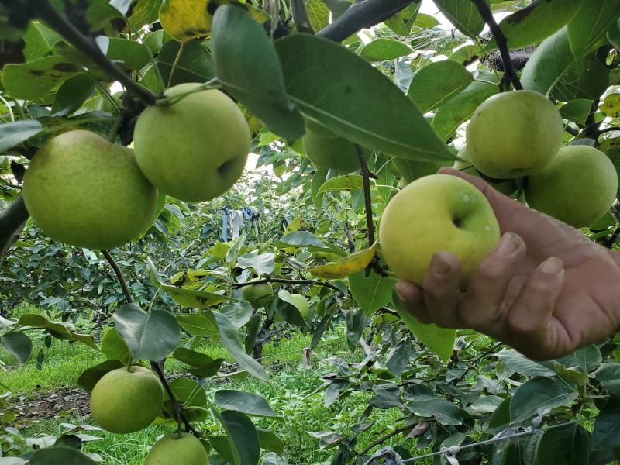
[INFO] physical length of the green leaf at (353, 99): 119mm
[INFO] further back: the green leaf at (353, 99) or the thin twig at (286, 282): the thin twig
